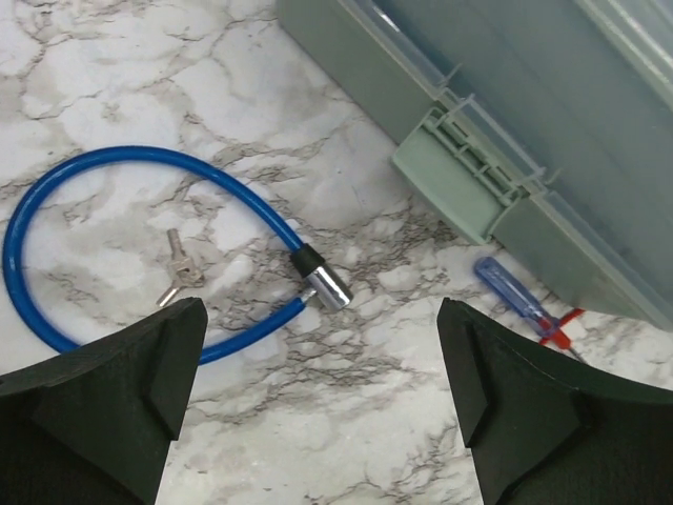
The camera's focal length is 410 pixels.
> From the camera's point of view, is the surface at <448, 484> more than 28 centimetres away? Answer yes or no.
yes
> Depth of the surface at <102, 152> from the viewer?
approximately 31.5 centimetres
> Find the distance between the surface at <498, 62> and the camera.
approximately 23.3 centimetres
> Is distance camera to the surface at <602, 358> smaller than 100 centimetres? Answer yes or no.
yes
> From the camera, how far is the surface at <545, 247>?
approximately 33.5 centimetres
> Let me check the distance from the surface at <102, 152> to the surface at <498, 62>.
approximately 28.7 centimetres
